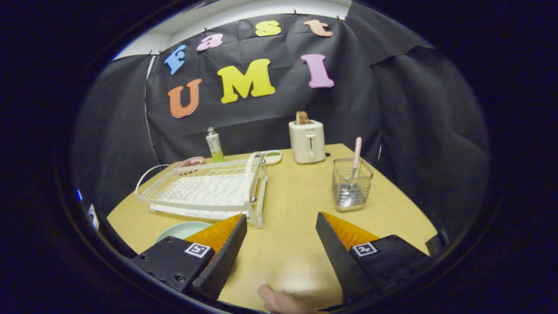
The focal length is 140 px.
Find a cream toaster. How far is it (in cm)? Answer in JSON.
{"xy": [307, 140], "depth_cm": 51.7}
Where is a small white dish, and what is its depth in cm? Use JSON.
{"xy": [272, 156], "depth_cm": 67.2}
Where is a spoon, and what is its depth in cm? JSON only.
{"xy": [355, 163], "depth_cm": 28.6}
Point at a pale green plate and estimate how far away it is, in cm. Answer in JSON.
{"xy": [179, 230], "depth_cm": 21.1}
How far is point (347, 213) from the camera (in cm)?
27.1
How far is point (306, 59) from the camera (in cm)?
65.7
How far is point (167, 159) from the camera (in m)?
0.865
